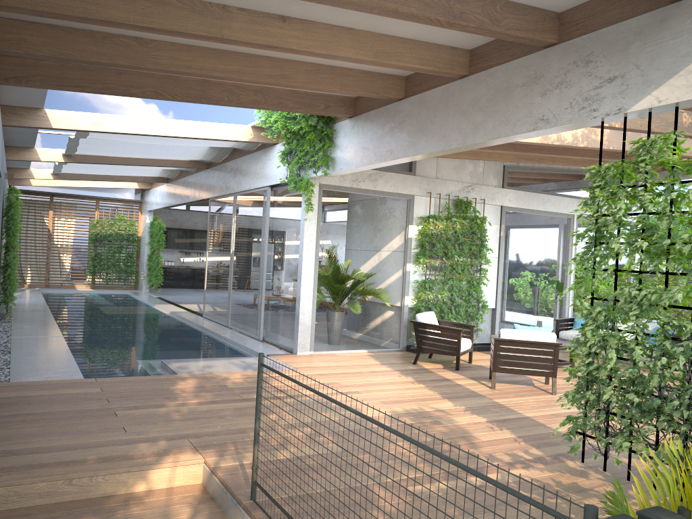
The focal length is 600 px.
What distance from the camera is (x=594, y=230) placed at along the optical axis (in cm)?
459

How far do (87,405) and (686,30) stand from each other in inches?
228

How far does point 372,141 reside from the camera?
24.6 ft

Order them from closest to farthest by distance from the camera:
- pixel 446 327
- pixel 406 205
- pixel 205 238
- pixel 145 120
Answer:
pixel 446 327 → pixel 145 120 → pixel 406 205 → pixel 205 238

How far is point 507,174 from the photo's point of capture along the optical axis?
11.2 meters

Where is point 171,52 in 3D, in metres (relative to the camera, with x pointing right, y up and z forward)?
(-1.65, 1.96, 5.68)

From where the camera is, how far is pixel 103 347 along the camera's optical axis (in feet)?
30.8

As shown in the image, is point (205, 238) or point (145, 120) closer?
point (145, 120)

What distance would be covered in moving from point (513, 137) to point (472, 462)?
285 cm

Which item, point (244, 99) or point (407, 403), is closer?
point (407, 403)

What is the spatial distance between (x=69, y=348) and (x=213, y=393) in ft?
12.8

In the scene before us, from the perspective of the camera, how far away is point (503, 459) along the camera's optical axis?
476cm

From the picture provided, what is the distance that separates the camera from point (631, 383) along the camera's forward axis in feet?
14.4

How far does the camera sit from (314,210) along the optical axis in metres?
9.25

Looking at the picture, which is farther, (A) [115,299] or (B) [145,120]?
(A) [115,299]

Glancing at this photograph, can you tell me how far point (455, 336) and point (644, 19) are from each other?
520 centimetres

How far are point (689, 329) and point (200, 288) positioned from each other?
20.8m

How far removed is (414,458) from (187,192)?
482 inches

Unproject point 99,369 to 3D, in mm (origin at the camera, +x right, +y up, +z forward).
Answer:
(-3174, -1415, 7723)

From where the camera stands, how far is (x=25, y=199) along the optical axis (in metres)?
19.3

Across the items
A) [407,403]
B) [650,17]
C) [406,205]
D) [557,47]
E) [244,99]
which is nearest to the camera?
[650,17]

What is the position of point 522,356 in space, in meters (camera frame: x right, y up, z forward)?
(2.17, -1.19, 7.38)

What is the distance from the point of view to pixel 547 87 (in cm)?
506
